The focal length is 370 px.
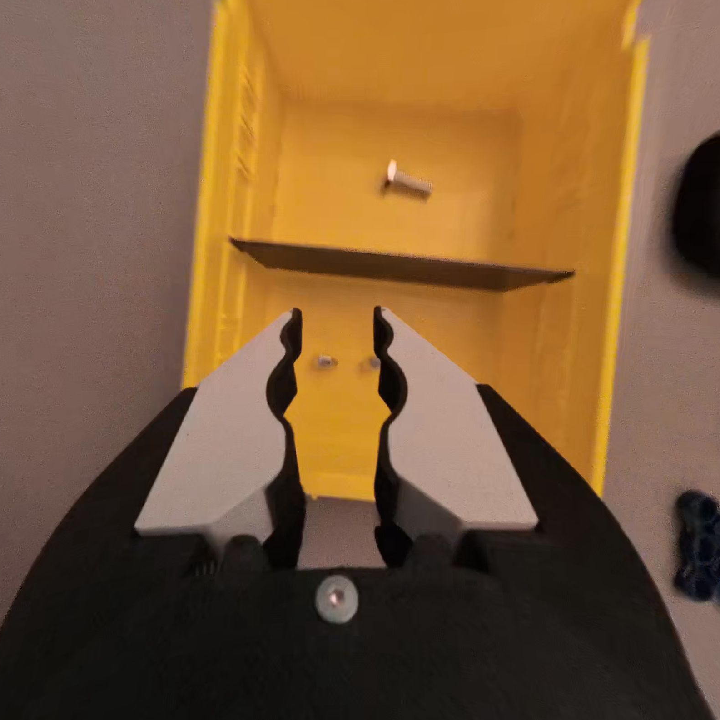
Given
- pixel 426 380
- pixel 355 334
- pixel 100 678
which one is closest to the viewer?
pixel 100 678

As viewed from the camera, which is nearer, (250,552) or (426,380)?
(250,552)

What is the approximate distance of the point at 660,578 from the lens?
0.335 m

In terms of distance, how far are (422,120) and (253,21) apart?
133 mm

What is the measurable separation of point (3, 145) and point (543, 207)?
409mm

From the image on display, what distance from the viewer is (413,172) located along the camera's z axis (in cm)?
27.7

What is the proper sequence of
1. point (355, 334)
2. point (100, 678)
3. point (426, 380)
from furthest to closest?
1. point (355, 334)
2. point (426, 380)
3. point (100, 678)

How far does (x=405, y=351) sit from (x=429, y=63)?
236 mm

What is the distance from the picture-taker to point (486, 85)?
0.251 m

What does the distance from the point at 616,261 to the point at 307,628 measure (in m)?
0.208

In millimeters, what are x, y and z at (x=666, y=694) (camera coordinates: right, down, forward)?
(37, 41, 48)

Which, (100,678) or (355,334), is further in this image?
(355,334)

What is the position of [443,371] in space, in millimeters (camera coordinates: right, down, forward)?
(22, 3, 99)

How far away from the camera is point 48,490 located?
0.282 metres

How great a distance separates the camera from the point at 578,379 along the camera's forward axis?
204 millimetres

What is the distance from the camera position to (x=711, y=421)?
1.083 ft

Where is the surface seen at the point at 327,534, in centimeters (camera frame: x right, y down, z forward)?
(-2.6, 13.7, 29.5)

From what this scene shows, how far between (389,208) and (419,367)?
214 millimetres

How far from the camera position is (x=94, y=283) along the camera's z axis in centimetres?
27.7

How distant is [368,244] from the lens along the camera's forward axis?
27.9 centimetres

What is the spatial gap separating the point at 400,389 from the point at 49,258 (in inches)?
12.80

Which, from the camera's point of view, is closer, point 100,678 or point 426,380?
point 100,678

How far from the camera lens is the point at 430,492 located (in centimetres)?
6.9
